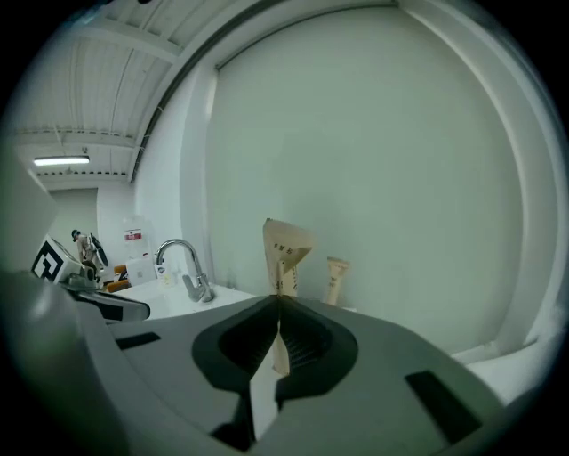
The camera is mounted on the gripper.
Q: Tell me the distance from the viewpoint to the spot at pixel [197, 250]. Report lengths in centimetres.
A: 68.3 centimetres
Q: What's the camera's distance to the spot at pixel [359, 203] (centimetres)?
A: 37.4 centimetres
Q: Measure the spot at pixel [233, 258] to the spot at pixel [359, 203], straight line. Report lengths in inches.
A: 23.5 inches
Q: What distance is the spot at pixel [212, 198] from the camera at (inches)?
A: 27.5 inches
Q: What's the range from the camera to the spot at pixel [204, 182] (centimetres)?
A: 73.0 centimetres
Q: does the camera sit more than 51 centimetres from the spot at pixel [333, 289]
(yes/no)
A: no
